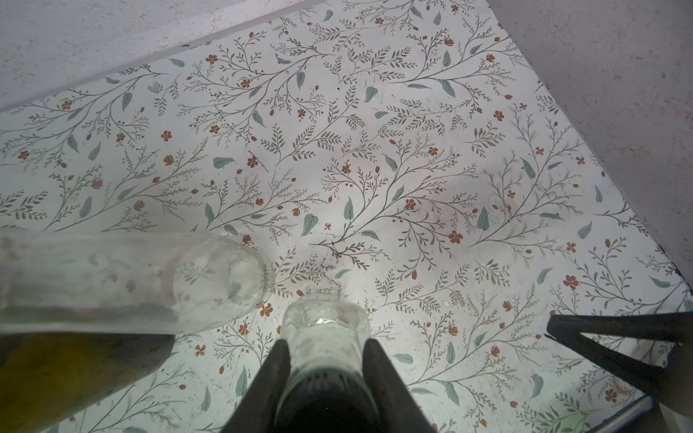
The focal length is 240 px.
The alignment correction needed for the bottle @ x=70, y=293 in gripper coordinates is 0.34 metres left and 0.14 metres down.
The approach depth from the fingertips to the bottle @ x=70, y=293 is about 0.18 metres.
